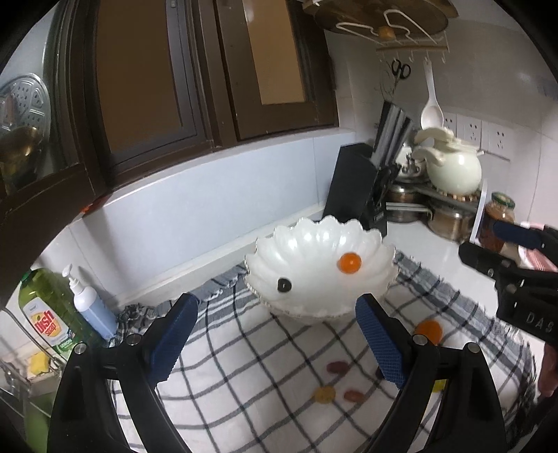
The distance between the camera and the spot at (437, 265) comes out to 15 inches.
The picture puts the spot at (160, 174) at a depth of 15 inches.
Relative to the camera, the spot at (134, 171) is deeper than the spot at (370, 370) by 6 inches.
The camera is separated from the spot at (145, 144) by 16 inches.
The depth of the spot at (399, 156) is 18 inches.
